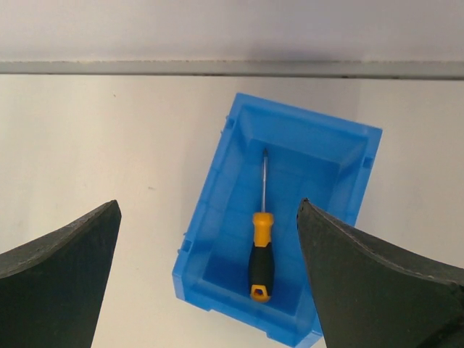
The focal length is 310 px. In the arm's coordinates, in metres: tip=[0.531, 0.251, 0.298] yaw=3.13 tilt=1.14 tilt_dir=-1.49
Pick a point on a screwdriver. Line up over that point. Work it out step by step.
Screwdriver: pixel (262, 257)
Going straight down, the gripper lands at: (251, 235)
Offset right in the picture ≈ 0.014 m
Offset up in the picture ≈ -0.027 m
Picture right, in the arm's axes = (cos(yaw), sin(yaw)) = (cos(3.13), sin(3.13)) = (-1.000, 0.012)
Picture up, in the arm's axes = (-sin(yaw), cos(yaw)) = (-0.012, -1.000)
Move = offset right × picture right + offset up × picture up = 0.014 × (-1.000, 0.012) + (-0.027) × (-0.012, -1.000) = (-0.014, 0.027) m
New position = tip + move = (0.531, 0.251) + (-0.014, 0.027) = (0.517, 0.278) m
Distance to move = √((-0.014)² + 0.027²) = 0.030 m
Lined up to begin with (within 0.02 m)? 0.030 ≥ 0.02, so no
